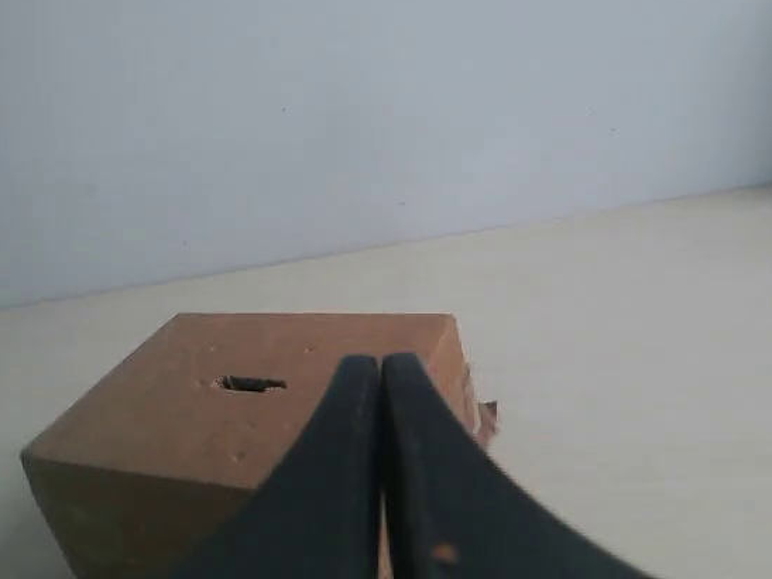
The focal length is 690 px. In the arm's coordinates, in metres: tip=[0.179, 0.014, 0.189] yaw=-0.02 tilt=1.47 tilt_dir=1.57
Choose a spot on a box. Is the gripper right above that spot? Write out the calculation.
Box: at (165, 448)
Going straight down, the gripper lands: below the picture
Error right in the picture ~ -0.126 m
Error up in the picture ~ 0.155 m
Picture right, in the arm's axes = (cos(yaw), sin(yaw)) = (cos(-0.02), sin(-0.02)) = (1.000, -0.020)
Picture up, in the arm's axes = (-sin(yaw), cos(yaw)) = (0.020, 1.000)
Move = error right * picture right + error up * picture up = -0.126 * (1.000, -0.020) + 0.155 * (0.020, 1.000) = (-0.123, 0.158) m
Goal = tip + move = (0.179, 0.014) + (-0.123, 0.158) = (0.056, 0.172) m
Length of the move = sqrt((-0.123)**2 + 0.158**2) = 0.200 m
Lined up (within 0.02 m)? 0.200 >= 0.02, so no
